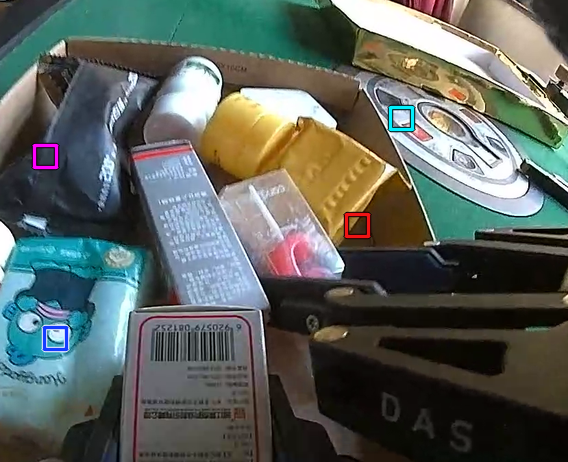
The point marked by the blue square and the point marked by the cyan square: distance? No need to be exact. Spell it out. thirty-one centimetres
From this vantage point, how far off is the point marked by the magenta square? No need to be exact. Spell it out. fifteen centimetres
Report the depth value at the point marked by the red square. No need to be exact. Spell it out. twenty-two centimetres
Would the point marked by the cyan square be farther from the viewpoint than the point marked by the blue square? yes
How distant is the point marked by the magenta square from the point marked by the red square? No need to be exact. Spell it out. sixteen centimetres
